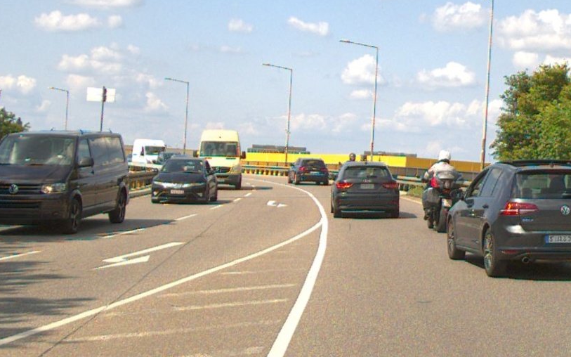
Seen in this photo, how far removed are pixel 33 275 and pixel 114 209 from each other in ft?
34.2

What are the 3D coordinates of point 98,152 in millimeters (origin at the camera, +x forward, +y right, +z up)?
(24362, -3873, 515)

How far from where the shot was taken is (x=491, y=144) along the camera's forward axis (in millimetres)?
51298

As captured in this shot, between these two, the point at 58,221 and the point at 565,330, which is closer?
the point at 565,330

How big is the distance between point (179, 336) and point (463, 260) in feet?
25.4

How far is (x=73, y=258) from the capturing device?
1761 cm

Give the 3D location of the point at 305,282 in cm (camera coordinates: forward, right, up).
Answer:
(1409, 25, -122)

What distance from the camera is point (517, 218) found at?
13.8 m

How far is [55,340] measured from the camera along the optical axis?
9.77 m

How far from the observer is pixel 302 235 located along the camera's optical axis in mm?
22708

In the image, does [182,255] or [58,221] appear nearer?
[182,255]

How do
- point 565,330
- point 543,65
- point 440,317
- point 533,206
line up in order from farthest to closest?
point 543,65, point 533,206, point 440,317, point 565,330

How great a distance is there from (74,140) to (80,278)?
31.4ft

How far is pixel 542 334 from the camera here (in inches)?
387

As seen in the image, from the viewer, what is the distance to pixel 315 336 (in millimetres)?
9747

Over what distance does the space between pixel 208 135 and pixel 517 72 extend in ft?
47.8

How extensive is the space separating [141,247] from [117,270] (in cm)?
396

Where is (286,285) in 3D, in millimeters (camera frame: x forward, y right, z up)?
(13634, 13, -1219)

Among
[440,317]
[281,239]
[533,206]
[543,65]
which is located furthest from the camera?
[543,65]

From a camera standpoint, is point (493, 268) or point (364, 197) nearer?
point (493, 268)

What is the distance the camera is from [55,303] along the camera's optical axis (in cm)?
1224

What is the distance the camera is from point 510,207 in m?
14.0

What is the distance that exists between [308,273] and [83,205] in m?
9.11
